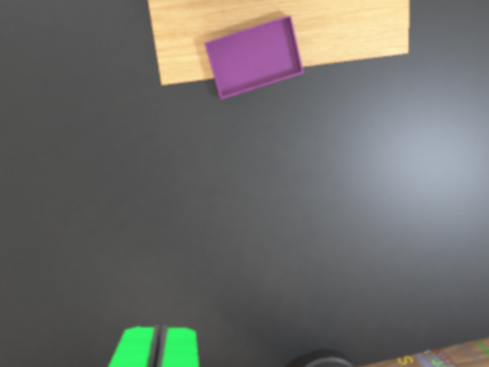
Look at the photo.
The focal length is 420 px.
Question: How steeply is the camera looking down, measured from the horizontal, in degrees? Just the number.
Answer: 73

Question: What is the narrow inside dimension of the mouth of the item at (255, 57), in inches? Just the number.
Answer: 2.1

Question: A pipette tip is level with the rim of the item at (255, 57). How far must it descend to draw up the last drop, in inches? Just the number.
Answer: 0.3

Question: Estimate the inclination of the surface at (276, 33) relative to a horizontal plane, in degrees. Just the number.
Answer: 0

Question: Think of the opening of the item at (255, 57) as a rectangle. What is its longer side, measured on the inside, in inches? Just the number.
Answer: 3.3

